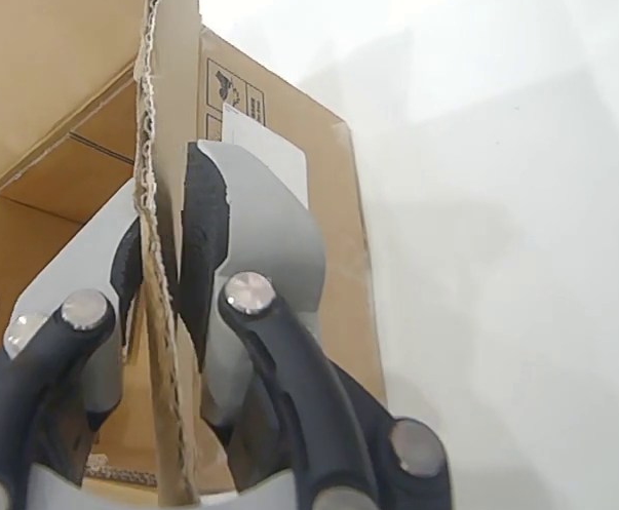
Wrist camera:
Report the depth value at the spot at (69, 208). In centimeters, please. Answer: Around 39.4cm
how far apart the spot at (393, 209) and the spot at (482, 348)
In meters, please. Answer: Around 0.094m
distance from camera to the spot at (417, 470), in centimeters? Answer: Around 7.5cm
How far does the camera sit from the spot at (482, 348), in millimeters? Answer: Around 284mm
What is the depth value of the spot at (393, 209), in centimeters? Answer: Around 33.0cm
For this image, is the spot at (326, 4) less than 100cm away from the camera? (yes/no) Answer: Yes
